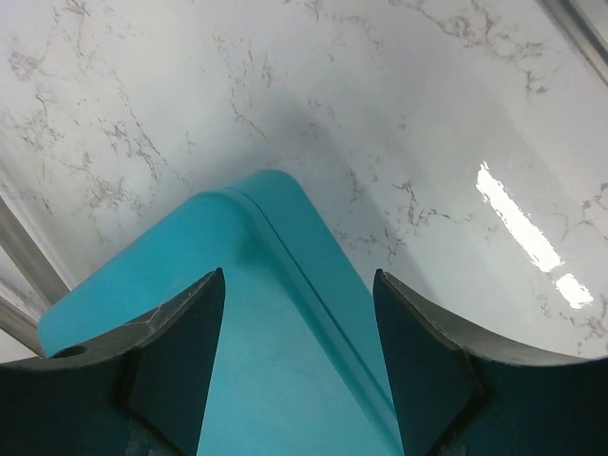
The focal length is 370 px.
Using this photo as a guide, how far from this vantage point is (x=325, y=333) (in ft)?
0.506

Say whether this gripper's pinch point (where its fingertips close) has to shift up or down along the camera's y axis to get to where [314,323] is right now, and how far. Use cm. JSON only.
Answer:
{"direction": "down", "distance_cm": 1.8}

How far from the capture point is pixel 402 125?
0.603 ft

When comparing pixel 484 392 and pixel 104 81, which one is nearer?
pixel 484 392

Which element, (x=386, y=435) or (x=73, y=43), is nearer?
(x=386, y=435)

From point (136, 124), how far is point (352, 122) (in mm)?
140

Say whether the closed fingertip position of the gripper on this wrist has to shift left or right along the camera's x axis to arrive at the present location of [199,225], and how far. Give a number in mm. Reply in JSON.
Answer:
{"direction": "left", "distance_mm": 42}

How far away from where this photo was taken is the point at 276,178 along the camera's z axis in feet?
0.648

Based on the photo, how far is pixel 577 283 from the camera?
7.05 inches

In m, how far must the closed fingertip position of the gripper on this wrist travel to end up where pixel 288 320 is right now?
0.019

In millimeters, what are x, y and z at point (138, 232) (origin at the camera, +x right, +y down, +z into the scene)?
(-116, 2, 263)

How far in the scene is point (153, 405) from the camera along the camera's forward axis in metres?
0.079

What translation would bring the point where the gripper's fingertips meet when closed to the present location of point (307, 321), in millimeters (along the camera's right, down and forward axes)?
(4, 17, 4)

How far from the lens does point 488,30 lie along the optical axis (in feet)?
0.526

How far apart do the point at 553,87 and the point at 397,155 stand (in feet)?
0.233

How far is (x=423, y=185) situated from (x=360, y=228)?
41mm

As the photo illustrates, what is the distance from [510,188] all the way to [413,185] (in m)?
0.045

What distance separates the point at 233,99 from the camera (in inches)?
8.22

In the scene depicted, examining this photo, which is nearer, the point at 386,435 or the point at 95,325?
the point at 386,435

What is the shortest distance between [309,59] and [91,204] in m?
0.190

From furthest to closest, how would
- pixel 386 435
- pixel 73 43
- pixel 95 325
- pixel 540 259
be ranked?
pixel 73 43
pixel 95 325
pixel 540 259
pixel 386 435

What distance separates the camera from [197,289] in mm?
123

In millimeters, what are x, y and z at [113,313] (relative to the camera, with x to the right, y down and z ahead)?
(-99, 45, 194)

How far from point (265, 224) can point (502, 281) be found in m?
0.126

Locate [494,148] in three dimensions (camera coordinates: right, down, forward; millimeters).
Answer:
(90, -38, 173)

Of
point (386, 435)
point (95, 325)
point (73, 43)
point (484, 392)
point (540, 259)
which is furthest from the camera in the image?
point (73, 43)

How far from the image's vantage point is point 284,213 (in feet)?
0.580
